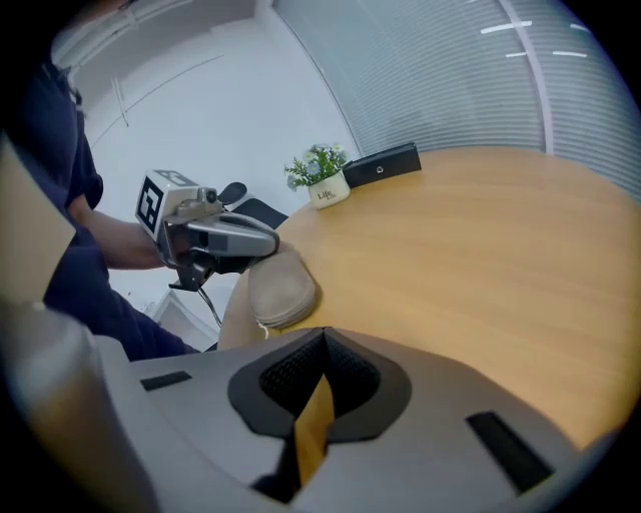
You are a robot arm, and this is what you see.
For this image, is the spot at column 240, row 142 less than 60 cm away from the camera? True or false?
False
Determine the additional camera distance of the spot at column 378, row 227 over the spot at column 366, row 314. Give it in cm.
By about 10.2 cm.
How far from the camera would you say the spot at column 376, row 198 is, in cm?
Depth: 33.5 cm.
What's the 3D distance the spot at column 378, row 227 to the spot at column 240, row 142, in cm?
Best guess: 120.3 cm.
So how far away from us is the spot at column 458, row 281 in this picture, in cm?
It's roughly 10.6 cm from the lens.
